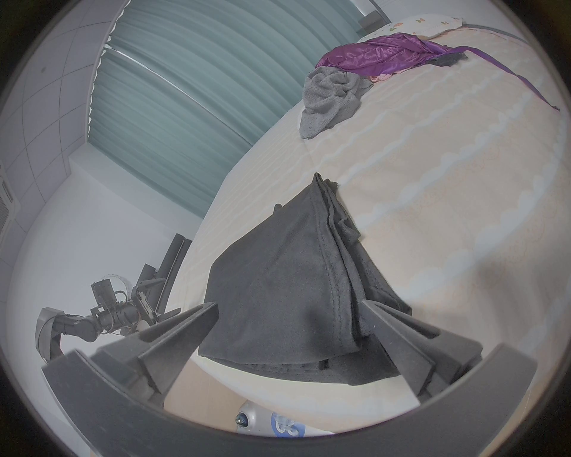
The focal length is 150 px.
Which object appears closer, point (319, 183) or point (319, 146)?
point (319, 183)

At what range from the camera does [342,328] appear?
0.091 m

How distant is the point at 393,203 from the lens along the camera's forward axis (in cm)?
12.7

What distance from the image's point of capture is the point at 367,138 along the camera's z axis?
196 mm

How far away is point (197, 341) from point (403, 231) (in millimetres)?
162

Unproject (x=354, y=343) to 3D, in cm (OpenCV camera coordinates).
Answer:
(4.2, 7.0, 7.6)

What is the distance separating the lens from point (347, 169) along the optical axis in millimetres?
197

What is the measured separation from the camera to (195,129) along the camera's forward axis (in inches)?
54.50

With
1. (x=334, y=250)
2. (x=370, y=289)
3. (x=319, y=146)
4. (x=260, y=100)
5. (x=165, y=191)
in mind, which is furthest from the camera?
(x=165, y=191)

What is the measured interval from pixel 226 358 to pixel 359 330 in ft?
0.554

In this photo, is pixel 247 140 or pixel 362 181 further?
pixel 247 140

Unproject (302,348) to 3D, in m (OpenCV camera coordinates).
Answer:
(0.013, 0.092, 0.101)

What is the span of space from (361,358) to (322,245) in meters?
0.095

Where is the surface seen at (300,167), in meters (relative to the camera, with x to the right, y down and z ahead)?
(0.031, -0.129, 0.308)

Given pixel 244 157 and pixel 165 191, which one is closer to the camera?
pixel 244 157

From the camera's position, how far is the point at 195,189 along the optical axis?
206.2 cm

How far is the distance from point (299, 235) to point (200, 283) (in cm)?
39.5

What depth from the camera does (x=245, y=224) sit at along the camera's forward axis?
0.365 metres

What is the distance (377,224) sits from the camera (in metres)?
0.131

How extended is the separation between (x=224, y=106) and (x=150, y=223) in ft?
6.683

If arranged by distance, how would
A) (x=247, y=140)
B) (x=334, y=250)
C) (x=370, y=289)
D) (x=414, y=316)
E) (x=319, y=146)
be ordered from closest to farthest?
(x=414, y=316) < (x=370, y=289) < (x=334, y=250) < (x=319, y=146) < (x=247, y=140)

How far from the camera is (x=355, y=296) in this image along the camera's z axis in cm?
10.1

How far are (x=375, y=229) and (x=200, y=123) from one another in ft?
6.343
